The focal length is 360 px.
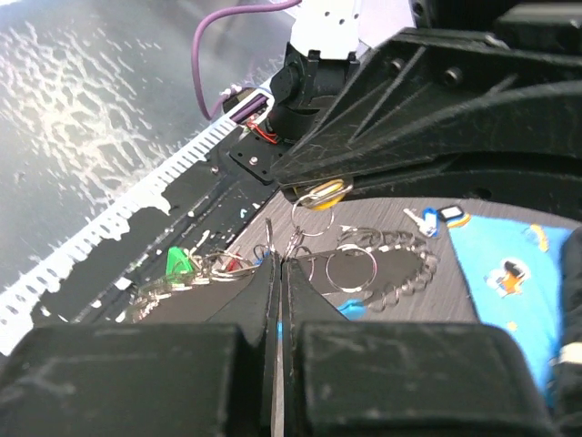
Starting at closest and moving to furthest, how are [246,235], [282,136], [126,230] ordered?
[126,230] → [246,235] → [282,136]

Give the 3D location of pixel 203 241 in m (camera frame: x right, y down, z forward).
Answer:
(-0.095, 0.022, 0.412)

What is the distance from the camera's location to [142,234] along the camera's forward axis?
1.290 feet

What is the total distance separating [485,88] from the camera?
0.12m

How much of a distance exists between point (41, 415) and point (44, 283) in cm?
38.4

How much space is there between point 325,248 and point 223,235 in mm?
128

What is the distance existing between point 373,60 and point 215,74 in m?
0.44

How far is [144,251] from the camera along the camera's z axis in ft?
1.26

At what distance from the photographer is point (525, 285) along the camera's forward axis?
19.57 inches

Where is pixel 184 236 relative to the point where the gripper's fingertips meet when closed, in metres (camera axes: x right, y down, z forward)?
(-0.114, -0.002, 0.259)

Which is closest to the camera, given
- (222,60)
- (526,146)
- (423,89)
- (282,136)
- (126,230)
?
(526,146)

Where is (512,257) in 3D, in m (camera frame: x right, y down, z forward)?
(0.333, 0.051, 0.521)

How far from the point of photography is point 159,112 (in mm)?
479

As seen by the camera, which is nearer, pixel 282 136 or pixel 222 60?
pixel 282 136

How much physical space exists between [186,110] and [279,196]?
7.01 inches

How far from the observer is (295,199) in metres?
0.16

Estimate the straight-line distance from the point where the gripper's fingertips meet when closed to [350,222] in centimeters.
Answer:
34.5

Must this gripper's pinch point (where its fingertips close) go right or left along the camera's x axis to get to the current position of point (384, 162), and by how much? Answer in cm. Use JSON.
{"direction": "right", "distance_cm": 3.9}

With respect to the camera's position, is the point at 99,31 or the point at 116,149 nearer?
the point at 116,149

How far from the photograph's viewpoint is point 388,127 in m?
0.14

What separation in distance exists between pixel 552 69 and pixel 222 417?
0.406ft

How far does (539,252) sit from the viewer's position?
539mm

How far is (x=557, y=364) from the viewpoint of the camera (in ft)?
1.38

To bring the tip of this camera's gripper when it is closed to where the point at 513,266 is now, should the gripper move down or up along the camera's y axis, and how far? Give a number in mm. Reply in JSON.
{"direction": "down", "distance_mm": 45}

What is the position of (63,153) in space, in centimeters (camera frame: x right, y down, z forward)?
(-26.0, -8.1, 41.3)

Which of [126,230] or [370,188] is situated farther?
[126,230]

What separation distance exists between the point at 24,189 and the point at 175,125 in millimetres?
190
